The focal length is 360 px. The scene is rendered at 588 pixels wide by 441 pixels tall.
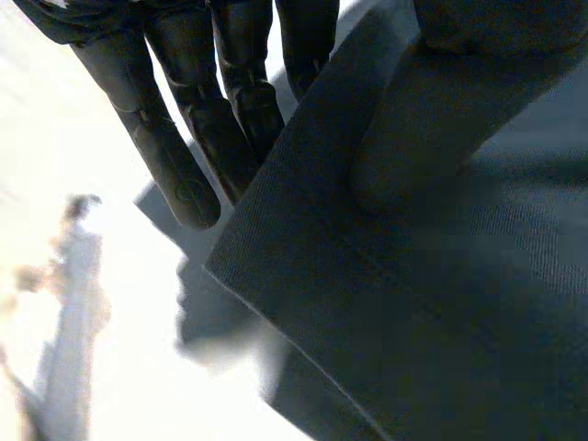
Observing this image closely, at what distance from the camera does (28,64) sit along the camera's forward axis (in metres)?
0.54

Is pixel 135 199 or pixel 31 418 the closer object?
pixel 31 418

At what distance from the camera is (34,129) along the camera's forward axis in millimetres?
567

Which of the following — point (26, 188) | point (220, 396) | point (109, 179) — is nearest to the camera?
point (220, 396)

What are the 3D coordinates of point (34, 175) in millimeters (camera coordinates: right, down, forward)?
(-425, -78, 584)

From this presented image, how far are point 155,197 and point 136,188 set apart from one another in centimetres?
5.5

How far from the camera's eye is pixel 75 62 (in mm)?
578

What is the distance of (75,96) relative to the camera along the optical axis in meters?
0.59

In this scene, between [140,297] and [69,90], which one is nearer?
[140,297]

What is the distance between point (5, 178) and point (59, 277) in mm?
361

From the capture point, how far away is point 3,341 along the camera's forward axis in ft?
0.89

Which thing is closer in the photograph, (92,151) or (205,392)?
(205,392)

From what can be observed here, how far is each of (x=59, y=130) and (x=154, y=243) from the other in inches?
16.74

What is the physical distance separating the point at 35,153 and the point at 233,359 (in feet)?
1.89

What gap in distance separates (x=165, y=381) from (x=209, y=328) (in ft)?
0.12

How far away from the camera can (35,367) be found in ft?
0.82

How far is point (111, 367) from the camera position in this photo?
9.01 inches

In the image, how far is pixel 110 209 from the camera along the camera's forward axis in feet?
1.31

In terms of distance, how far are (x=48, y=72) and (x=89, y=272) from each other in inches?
16.94

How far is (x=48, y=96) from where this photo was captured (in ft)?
1.86

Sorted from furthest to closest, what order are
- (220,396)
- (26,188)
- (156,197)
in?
(26,188) → (156,197) → (220,396)

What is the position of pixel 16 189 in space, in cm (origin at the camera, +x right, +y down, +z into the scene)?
(-44.7, -5.4, 57.3)

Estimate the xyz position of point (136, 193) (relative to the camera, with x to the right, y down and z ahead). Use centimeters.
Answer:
(-17.3, -3.3, 39.2)
